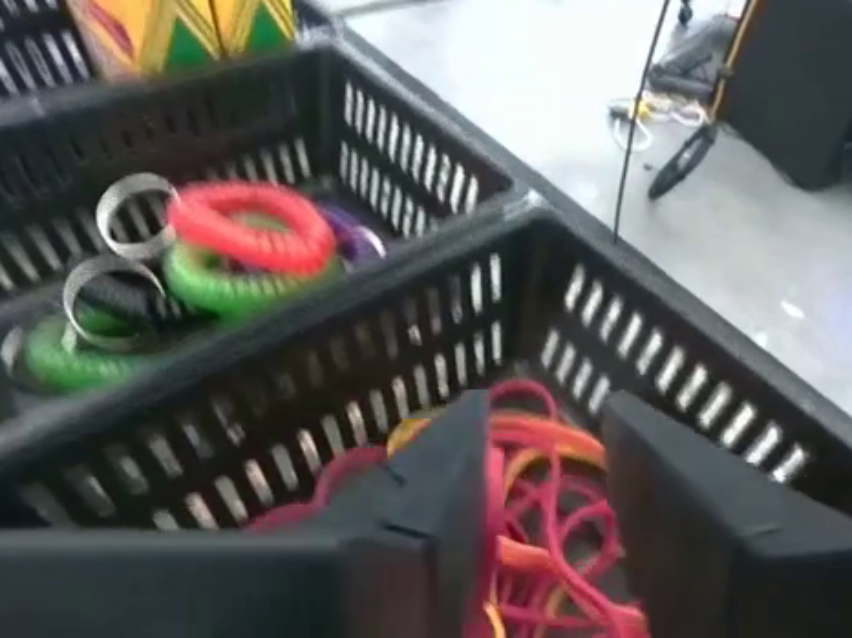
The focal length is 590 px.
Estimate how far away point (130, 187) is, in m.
0.188
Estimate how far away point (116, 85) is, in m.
0.179
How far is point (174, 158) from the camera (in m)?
0.198
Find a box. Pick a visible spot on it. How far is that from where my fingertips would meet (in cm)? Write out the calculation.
Where the fingertips would meet: at (557, 414), depth ~ 10.9 cm
Box: at (262, 15), depth ~ 20.9 cm
Ahead = object depth - fingertip depth = 20.9 - 10.9 = 10.0 cm
Right of the fingertips ~ -9.5 cm
Down from the fingertips ~ -12.5 cm
Total distance = sqrt(ahead**2 + right**2 + down**2) = sqrt(10.0**2 + (-9.5)**2 + (-12.5)**2) = 18.6 cm
